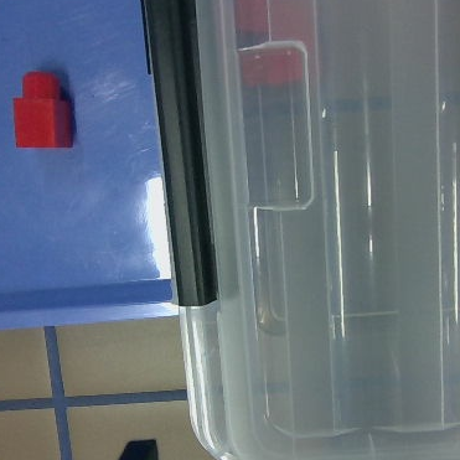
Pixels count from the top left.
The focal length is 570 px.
Prompt: From the camera's view, is it false that the red block near (41, 112) is to the right of the gripper?
Response: yes

Prompt: To move the red block near (41, 112) toward the middle of the image, do I slide it left or right?
Response: right

